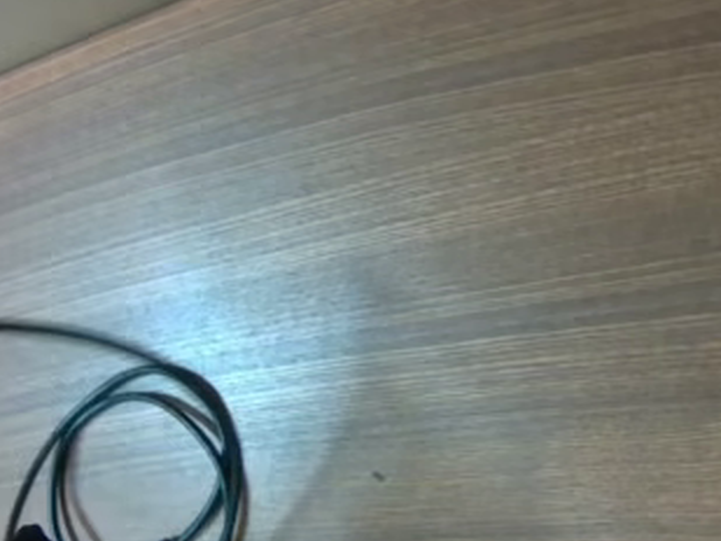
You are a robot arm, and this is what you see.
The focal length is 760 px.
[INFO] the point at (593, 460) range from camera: 35 centimetres
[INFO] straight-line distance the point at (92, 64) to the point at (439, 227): 27 centimetres
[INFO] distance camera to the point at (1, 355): 53 centimetres
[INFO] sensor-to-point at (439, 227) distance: 39 centimetres
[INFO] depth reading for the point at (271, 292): 44 centimetres
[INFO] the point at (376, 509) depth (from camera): 40 centimetres
